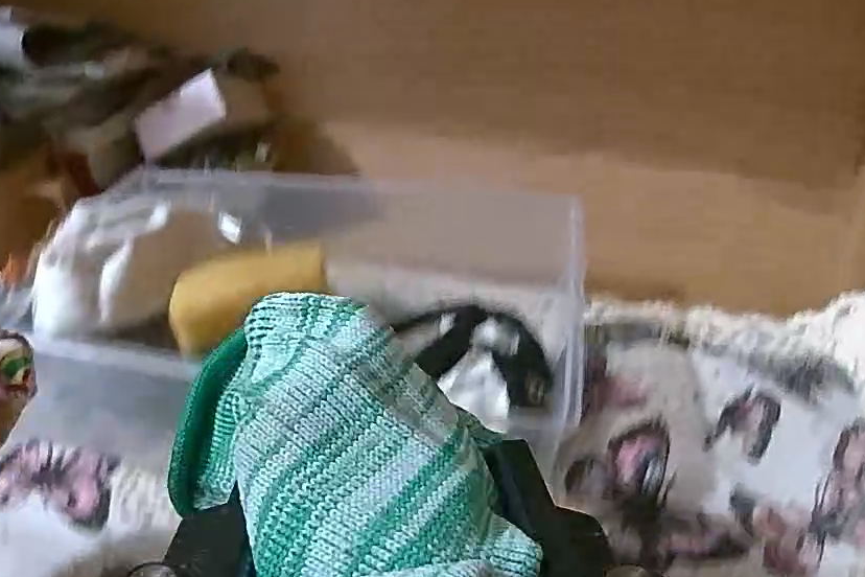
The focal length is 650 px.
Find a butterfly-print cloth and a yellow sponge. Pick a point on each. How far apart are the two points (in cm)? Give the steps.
Butterfly-print cloth: pixel (747, 457), depth ≈ 25.1 cm
Yellow sponge: pixel (213, 296), depth ≈ 24.2 cm
Gap in the image plane ≈ 23.9 cm
Depth gap = 25.1 - 24.2 = 0.9 cm
Straight-line distance = √(gap in the image plane² + depth gap²) = √(23.9² + 0.9²) = 23.9 cm
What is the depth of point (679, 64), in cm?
36.5
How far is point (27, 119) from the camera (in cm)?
37.1
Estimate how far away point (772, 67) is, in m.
0.342
